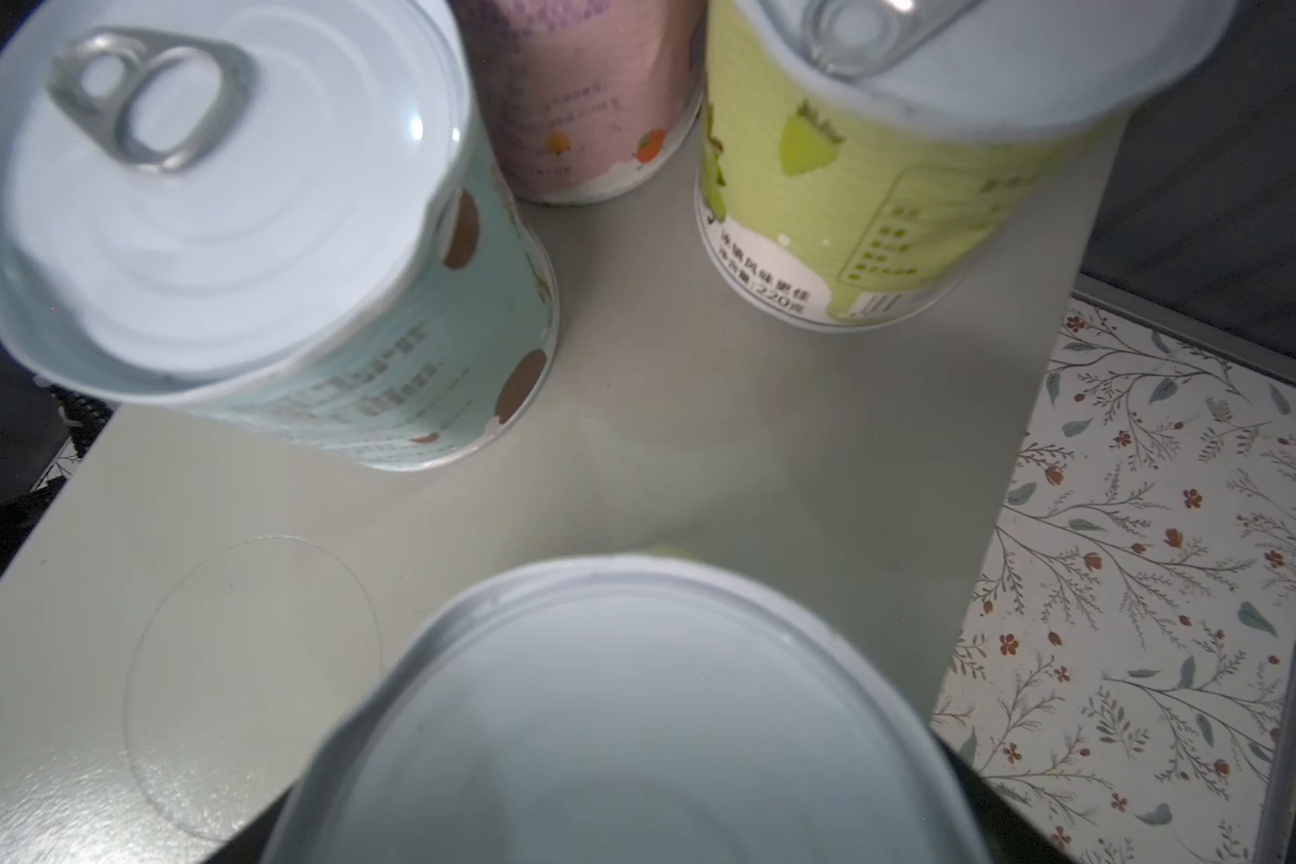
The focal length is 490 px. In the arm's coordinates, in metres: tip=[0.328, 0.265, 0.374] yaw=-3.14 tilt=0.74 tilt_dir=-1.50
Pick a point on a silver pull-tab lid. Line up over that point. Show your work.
Silver pull-tab lid: at (146, 49)
Where the gripper would land: (640, 686)
Error right in the picture ≈ -0.073 m
Error up in the picture ≈ 0.096 m
Picture right, in the arm's axes = (cos(yaw), sin(yaw)) = (cos(-3.14), sin(-3.14)) = (-1.000, -0.002)
Picture up, in the arm's axes = (-sin(yaw), cos(yaw)) = (0.002, -1.000)
Move = error right * picture right + error up * picture up = -0.073 * (-1.000, -0.002) + 0.096 * (0.002, -1.000) = (0.073, -0.096) m
Goal = tip + move = (0.328, 0.265) + (0.073, -0.096) = (0.401, 0.169) m
Length of the move = sqrt(0.073^2 + (-0.096)^2) = 0.121 m
Already lined up (within 0.02 m)? 0.121 >= 0.02, so no
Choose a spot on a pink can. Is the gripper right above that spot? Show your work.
Pink can: at (587, 70)
Where the gripper would land: (640, 686)
Error right in the picture ≈ -0.009 m
Error up in the picture ≈ 0.117 m
Picture right, in the arm's axes = (cos(yaw), sin(yaw)) = (cos(-3.14), sin(-3.14)) = (-1.000, -0.002)
Picture up, in the arm's axes = (-sin(yaw), cos(yaw)) = (0.002, -1.000)
Move = error right * picture right + error up * picture up = -0.009 * (-1.000, -0.002) + 0.117 * (0.002, -1.000) = (0.009, -0.117) m
Goal = tip + move = (0.328, 0.265) + (0.009, -0.117) = (0.337, 0.148) m
Length of the move = sqrt(0.009^2 + (-0.117)^2) = 0.117 m
Lined up (within 0.02 m)? 0.117 >= 0.02, so no
